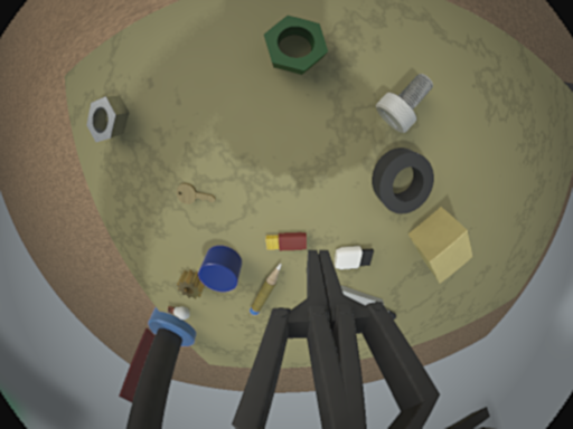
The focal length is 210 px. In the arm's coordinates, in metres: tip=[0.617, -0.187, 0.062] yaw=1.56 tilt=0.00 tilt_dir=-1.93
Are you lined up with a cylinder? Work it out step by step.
Cylinder: at (221, 268)
Spot straight below the gripper: (306, 204)
Error right in the picture ≈ -0.078 m
Error up in the picture ≈ -0.052 m
Picture right, in the arm's axes = (cos(yaw), sin(yaw)) = (cos(1.56), sin(1.56)) = (0.011, 1.000)
Picture up, in the arm's axes = (-sin(yaw), cos(yaw)) = (-1.000, 0.011)
Move = error right × picture right + error up × picture up = -0.078 × (0.011, 1.000) + (-0.052) × (-1.000, 0.011) = (0.051, -0.079) m
Target = tip + move = (0.617, -0.187) + (0.051, -0.079) = (0.668, -0.266) m
Distance to move = √(0.051² + (-0.079)²) = 0.094 m
Lined up (within 0.02 m)? 0.094 ≥ 0.02, so no
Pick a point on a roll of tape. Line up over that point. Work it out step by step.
Roll of tape: at (416, 186)
Spot straight below the gripper: (306, 204)
Error right in the picture ≈ 0.100 m
Error up in the picture ≈ 0.026 m
Picture right, in the arm's axes = (cos(yaw), sin(yaw)) = (cos(1.56), sin(1.56)) = (0.011, 1.000)
Picture up, in the arm's axes = (-sin(yaw), cos(yaw)) = (-1.000, 0.011)
Move = error right × picture right + error up × picture up = 0.100 × (0.011, 1.000) + 0.026 × (-1.000, 0.011) = (-0.025, 0.100) m
Target = tip + move = (0.617, -0.187) + (-0.025, 0.100) = (0.592, -0.087) m
Distance to move = √((-0.025)² + 0.100²) = 0.103 m
Lined up before moving (within 0.02 m)? 0.103 ≥ 0.02, so no
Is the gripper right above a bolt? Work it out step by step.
Bolt: at (400, 108)
Spot straight below the gripper: (306, 204)
Error right in the picture ≈ 0.059 m
Error up in the picture ≈ 0.090 m
Picture right, in the arm's axes = (cos(yaw), sin(yaw)) = (cos(1.56), sin(1.56)) = (0.011, 1.000)
Picture up, in the arm's axes = (-sin(yaw), cos(yaw)) = (-1.000, 0.011)
Move = error right × picture right + error up × picture up = 0.059 × (0.011, 1.000) + 0.090 × (-1.000, 0.011) = (-0.089, 0.060) m
Target = tip + move = (0.617, -0.187) + (-0.089, 0.060) = (0.528, -0.127) m
Distance to move = √((-0.089)² + 0.060²) = 0.107 m
Lined up (within 0.02 m)? 0.107 ≥ 0.02, so no
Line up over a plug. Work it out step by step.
Plug: at (287, 241)
Spot straight below the gripper: (306, 204)
Error right in the picture ≈ -0.018 m
Error up in the picture ≈ -0.034 m
Picture right, in the arm's axes = (cos(yaw), sin(yaw)) = (cos(1.56), sin(1.56)) = (0.011, 1.000)
Picture up, in the arm's axes = (-sin(yaw), cos(yaw)) = (-1.000, 0.011)
Move = error right × picture right + error up × picture up = -0.018 × (0.011, 1.000) + (-0.034) × (-1.000, 0.011) = (0.034, -0.018) m
Target = tip + move = (0.617, -0.187) + (0.034, -0.018) = (0.651, -0.205) m
Distance to move = √(0.034² + (-0.018)²) = 0.038 m
Lined up before moving (within 0.02 m)? 0.038 ≥ 0.02, so no
